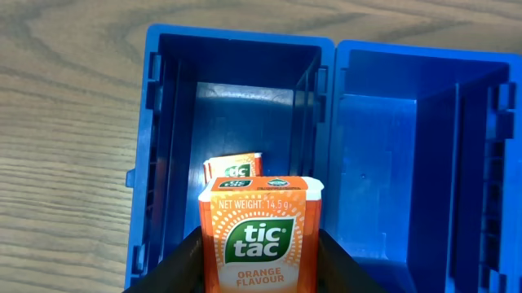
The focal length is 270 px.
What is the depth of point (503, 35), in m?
0.22
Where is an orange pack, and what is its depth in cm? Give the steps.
Pixel: (259, 211)
Edge pixels: (203, 234), (317, 234)
Size in the image = 317 - 203 = 114 px
Physical size ≈ 3.4 cm
Depth = focal length * physical size / size in the image = 270 * 3.4 / 114 = 8.1 cm
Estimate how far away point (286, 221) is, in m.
0.08
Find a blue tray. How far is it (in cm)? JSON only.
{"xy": [388, 119], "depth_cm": 21.1}
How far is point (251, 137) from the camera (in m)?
0.21
